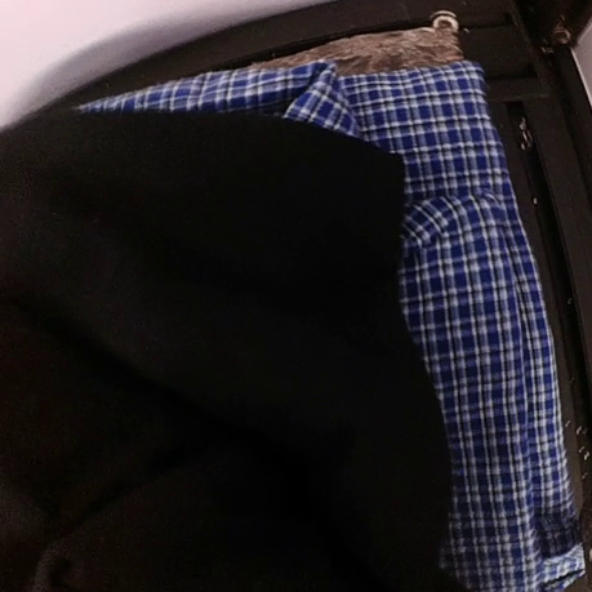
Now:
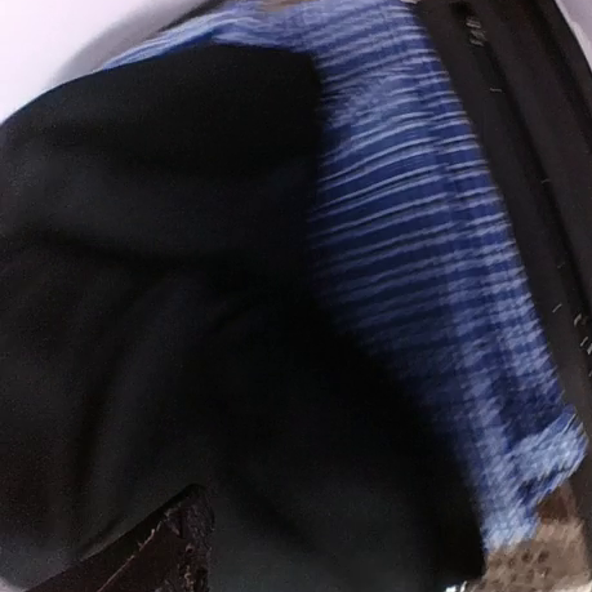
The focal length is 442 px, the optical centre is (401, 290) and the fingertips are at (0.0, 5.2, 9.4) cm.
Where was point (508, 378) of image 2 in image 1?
[542, 502]
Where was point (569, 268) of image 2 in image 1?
[578, 384]
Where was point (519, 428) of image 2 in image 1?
[546, 547]
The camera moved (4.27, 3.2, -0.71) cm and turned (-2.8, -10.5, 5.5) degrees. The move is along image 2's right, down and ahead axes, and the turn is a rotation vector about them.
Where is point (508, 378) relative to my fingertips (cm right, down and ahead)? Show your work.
Same point in image 1: (542, 502)
Lens distortion: too large to triangulate
Depth by eye ≈ 12.8 cm
Right of the camera = (x - centre x) * depth / focal length = (508 - 401) * 12.8 / 442 = 3.1 cm
Down from the camera = (y - centre y) * depth / focal length = (378 - 290) * 12.8 / 442 = 2.5 cm
From the fingertips = (right, down, depth) - fingertips = (3.1, 2.5, 12.8) - (0.0, 5.2, 9.4) = (3.1, -2.7, 3.4) cm
Between the fingers? no
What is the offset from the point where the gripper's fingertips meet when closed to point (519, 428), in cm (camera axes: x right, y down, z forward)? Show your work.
Same point in image 1: (546, 547)
Lens distortion: too large to triangulate
Depth by eye ≈ 12.6 cm
Right of the camera ≈ 3.6 cm
Down from the camera ≈ 4.2 cm
From the fingertips = (right, down, depth) - fingertips = (3.6, 4.2, 12.6) - (0.0, 5.2, 9.4) = (3.6, -1.0, 3.2) cm
Between the fingers? no
